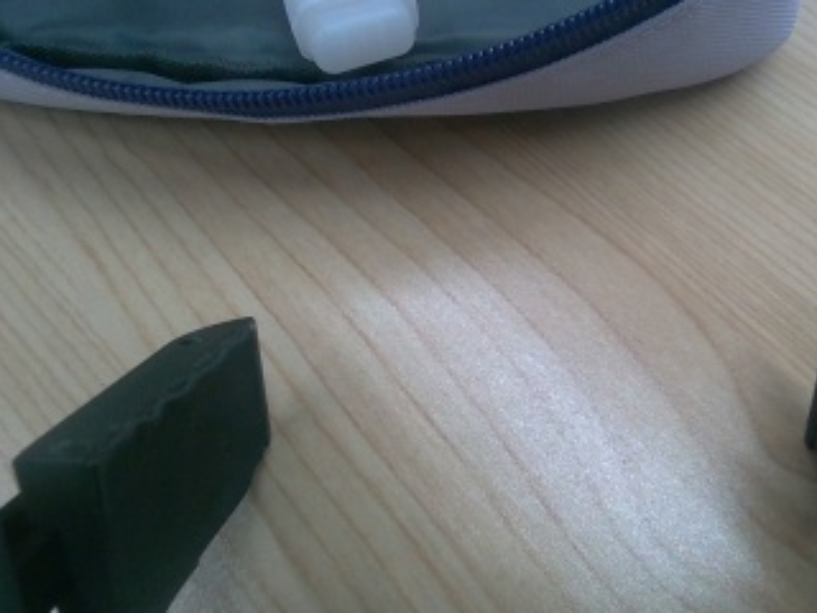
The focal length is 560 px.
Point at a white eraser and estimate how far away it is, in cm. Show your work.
Position in the image: (353, 31)
Edge pixels: (294, 37), (414, 37)
Size in pixels = 414 - 294 = 120 px
Physical size ≈ 2.4 cm
Distance from the camera = focal length * physical size / size in pixels = 560 * 2.4 / 120 = 11.2 cm
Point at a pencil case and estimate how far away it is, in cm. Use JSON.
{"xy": [185, 57], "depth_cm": 12.3}
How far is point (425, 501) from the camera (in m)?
0.09
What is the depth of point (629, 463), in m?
0.09
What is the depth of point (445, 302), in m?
0.11
